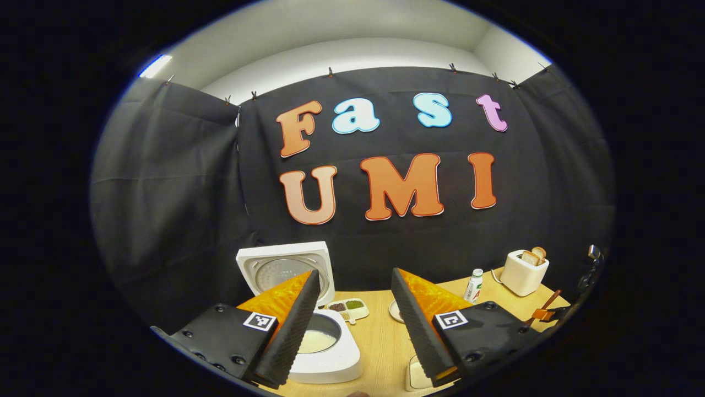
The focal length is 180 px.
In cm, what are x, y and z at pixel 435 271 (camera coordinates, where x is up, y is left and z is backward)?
(-40.4, -40.8, -74.9)

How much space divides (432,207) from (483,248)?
406 mm

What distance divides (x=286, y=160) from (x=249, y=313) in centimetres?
93.8

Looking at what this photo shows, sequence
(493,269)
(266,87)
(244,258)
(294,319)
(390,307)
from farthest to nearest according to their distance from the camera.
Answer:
(266,87) → (493,269) → (390,307) → (244,258) → (294,319)

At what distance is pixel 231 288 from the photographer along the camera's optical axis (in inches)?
25.68

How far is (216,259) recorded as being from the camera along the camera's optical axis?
62.7 cm

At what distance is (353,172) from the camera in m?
0.809

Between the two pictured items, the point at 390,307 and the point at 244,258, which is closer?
the point at 244,258

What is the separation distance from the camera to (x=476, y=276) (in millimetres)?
421

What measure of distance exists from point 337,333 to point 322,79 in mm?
1345

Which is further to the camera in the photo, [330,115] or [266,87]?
[266,87]

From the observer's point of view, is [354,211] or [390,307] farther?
[354,211]

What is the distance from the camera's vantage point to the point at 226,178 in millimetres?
813

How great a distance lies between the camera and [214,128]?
712 mm

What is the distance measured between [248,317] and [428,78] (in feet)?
3.862

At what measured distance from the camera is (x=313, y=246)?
0.382 metres

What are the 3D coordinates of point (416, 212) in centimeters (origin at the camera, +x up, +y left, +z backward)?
(-6.3, -28.3, -75.7)

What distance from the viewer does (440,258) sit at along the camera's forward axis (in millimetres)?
743

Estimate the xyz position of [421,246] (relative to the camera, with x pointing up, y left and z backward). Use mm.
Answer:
(-245, -316, -761)

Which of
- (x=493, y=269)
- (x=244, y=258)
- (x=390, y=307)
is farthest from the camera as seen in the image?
(x=493, y=269)

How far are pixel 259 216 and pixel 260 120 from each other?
699mm

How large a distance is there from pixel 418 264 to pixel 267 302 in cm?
82.3

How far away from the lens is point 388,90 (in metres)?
0.756
